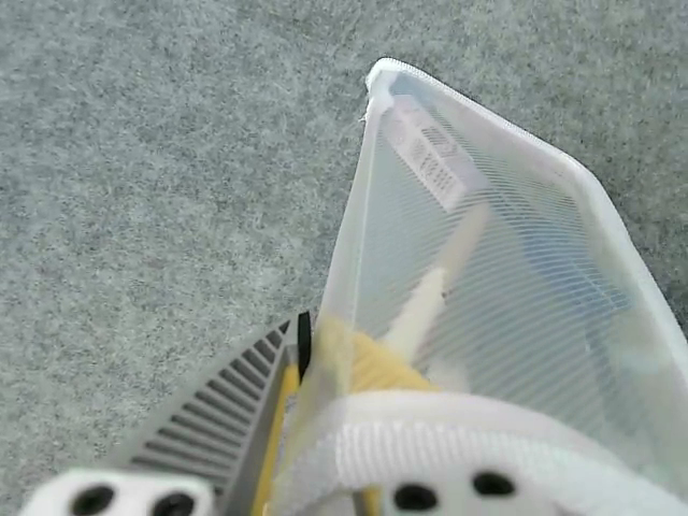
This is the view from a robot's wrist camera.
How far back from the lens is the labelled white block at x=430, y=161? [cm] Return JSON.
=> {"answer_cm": 17.3}
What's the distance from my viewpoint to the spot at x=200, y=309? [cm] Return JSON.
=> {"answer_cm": 19.0}
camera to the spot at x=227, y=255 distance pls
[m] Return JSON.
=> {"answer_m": 0.198}
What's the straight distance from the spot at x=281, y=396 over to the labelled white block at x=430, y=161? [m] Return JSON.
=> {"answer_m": 0.110}
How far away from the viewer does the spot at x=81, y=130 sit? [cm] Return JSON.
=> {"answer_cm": 20.5}
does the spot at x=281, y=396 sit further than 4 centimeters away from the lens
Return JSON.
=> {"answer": true}
